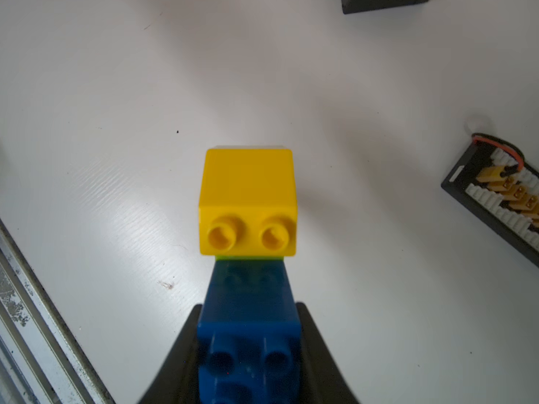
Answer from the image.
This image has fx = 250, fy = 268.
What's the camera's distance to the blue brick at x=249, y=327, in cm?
7 centimetres
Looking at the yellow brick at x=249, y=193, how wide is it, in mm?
34 millimetres
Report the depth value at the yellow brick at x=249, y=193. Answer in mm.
87 millimetres
